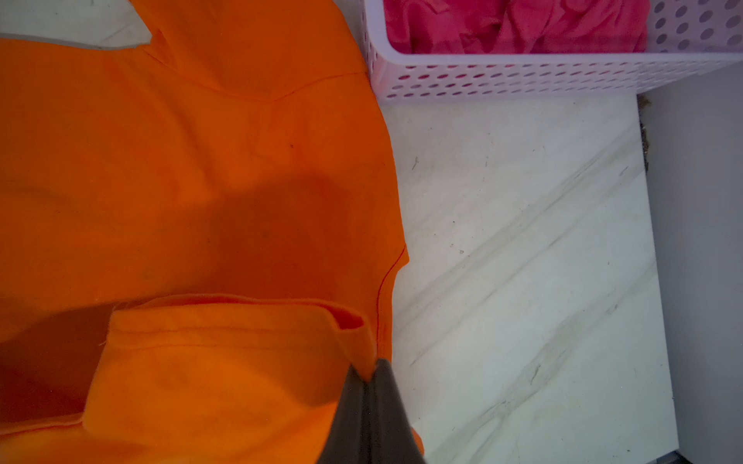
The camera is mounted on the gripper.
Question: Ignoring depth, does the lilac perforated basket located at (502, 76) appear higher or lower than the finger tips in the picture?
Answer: higher

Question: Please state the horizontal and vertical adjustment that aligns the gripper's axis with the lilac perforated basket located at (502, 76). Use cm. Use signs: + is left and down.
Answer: -10.2, -9.5

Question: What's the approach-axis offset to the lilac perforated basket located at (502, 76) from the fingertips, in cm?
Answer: 16.6

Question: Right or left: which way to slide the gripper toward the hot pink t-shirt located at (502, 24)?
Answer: right

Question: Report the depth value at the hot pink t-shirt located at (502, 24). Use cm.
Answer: 21.4

